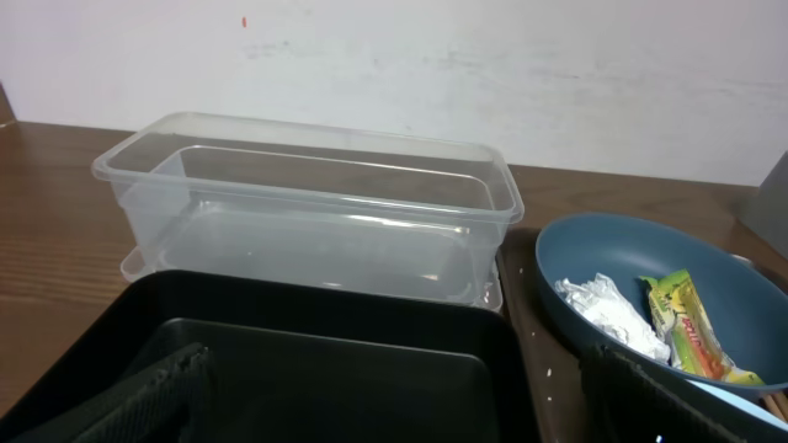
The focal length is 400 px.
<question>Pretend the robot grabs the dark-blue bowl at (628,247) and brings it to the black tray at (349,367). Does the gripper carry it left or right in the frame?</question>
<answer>left</answer>
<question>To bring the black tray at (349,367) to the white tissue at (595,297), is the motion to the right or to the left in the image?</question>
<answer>right</answer>
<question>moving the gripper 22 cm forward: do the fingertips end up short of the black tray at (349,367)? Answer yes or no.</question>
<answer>No</answer>
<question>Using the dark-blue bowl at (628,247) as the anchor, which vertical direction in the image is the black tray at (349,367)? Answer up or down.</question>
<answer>down</answer>
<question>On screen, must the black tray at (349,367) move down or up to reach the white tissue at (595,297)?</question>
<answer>up</answer>
